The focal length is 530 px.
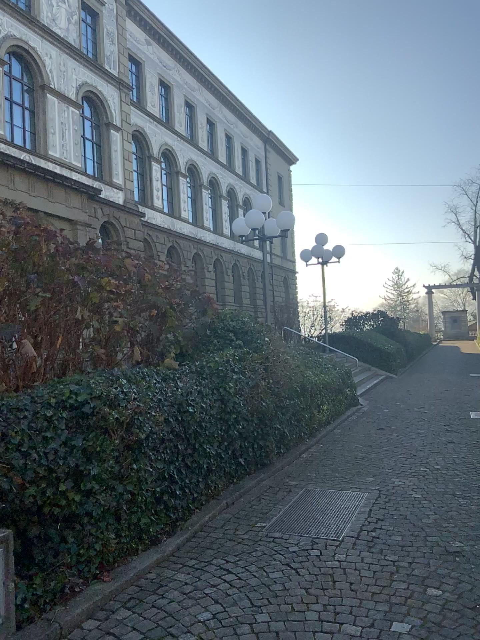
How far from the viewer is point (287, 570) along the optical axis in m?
3.67

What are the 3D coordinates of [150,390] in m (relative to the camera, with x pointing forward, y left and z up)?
(4.44, 0.74, -0.64)

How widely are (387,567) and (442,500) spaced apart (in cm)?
151

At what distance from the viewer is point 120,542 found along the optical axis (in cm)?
372

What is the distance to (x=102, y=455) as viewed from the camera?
12.2 ft

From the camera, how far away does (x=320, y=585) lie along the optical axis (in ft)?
11.3

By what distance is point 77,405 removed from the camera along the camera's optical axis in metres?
3.76

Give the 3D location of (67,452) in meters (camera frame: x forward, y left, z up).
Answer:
(3.49, 1.12, -0.91)

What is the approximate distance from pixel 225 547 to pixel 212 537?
0.71ft

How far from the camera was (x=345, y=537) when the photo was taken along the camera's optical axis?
4168 mm

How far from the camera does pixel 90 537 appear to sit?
3.53 m

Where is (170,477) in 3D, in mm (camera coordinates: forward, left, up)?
(4602, 594, -1418)

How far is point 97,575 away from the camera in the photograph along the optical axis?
3502 millimetres

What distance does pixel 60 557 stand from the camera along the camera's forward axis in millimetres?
3361
